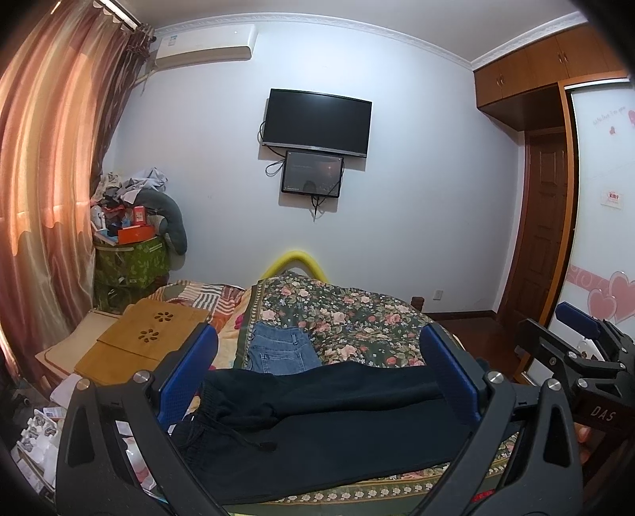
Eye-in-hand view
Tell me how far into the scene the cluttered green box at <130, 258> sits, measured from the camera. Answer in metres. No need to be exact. Close to 1.20 metres.
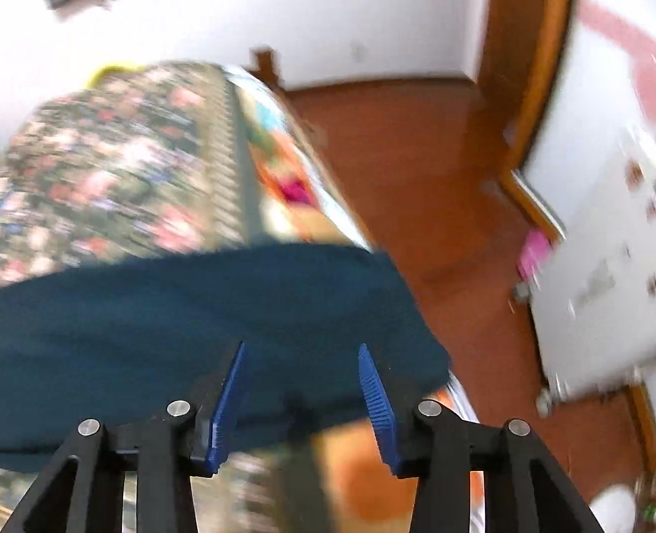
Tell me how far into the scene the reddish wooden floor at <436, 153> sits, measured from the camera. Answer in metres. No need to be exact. Close to 1.22 metres.
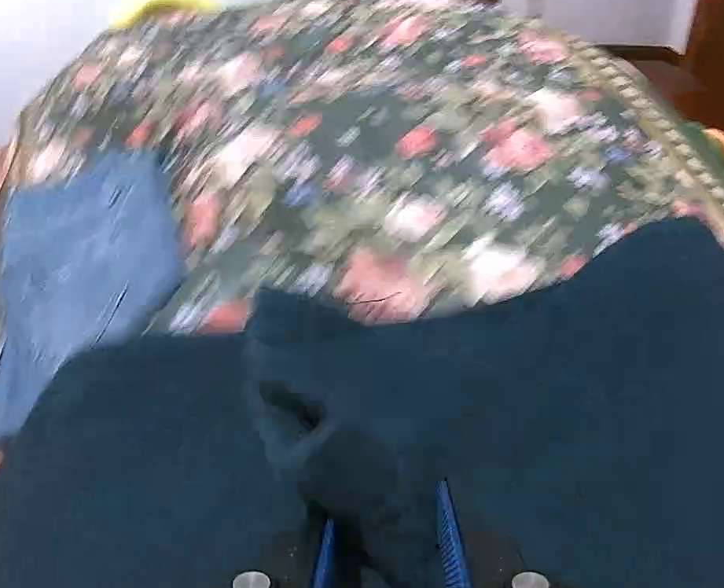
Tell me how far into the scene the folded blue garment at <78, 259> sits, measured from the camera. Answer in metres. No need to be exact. Close to 0.39 metres.
